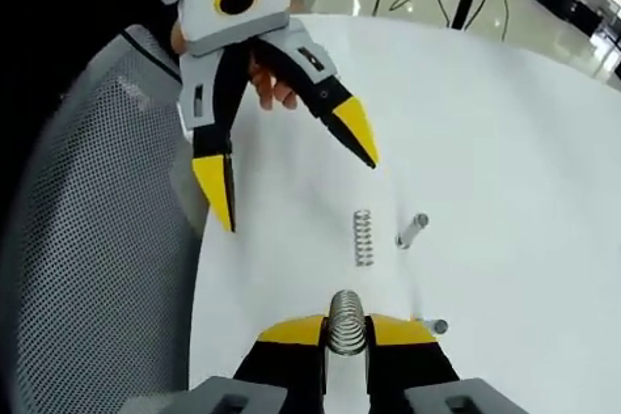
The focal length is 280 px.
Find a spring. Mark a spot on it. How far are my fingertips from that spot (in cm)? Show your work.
Where the fingertips would meet: at (345, 322), depth: about 12.5 cm
Spring: at (362, 219), depth: about 26.5 cm
Forward = object depth - fingertip depth = 26.5 - 12.5 = 14.0 cm
Right of the fingertips: about 2.0 cm
Down from the fingertips: about -3.9 cm
Total distance = sqrt(forward^2 + right^2 + down^2) = sqrt(14.0^2 + 2.0^2 + (-3.9)^2) = 14.7 cm
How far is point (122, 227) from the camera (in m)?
0.188
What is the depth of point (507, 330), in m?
0.216
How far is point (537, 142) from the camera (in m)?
0.333
